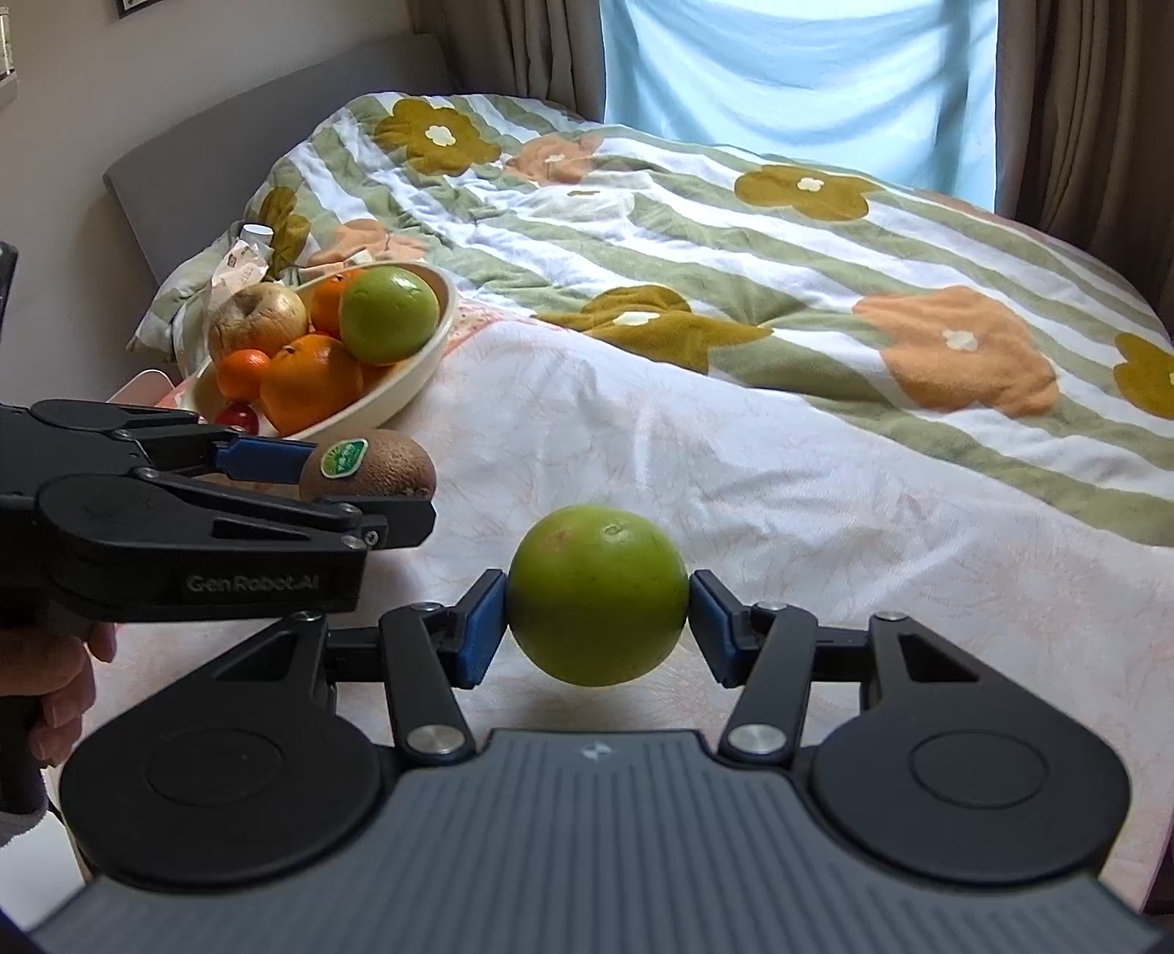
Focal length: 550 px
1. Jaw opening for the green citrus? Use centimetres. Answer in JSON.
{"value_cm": 4.3}
